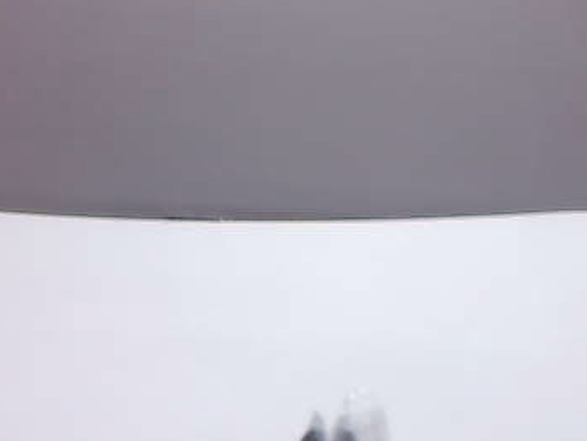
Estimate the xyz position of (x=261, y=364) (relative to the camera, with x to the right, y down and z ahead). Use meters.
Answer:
(-0.016, 0.076, 0.420)

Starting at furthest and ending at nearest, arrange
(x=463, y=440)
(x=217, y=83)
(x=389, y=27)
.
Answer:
(x=217, y=83) → (x=389, y=27) → (x=463, y=440)

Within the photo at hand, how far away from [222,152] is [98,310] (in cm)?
47.4

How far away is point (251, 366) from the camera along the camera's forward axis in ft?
1.377

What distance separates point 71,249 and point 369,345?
0.734 ft

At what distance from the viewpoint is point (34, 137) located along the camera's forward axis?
101.0 cm

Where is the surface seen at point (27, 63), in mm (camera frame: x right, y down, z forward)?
(-309, -186, 936)

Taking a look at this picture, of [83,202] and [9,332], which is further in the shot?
[83,202]

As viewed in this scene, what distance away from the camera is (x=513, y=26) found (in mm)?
723

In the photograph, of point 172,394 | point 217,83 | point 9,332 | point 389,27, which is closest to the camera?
point 172,394

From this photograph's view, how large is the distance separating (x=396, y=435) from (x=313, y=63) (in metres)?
0.524

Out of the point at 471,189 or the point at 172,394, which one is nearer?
the point at 172,394

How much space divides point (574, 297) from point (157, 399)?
0.753 feet

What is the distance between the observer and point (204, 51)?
2.791 ft

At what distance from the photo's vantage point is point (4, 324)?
18.92 inches

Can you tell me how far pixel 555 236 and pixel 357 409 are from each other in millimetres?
173

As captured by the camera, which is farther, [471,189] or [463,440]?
[471,189]

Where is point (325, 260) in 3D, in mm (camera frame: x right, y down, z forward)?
(20, 25, 480)

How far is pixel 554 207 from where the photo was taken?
2.742ft

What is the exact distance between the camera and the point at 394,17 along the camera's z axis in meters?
0.755

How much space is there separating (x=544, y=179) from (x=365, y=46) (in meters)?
0.246

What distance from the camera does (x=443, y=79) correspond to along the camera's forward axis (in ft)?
2.564

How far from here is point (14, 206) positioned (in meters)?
1.102
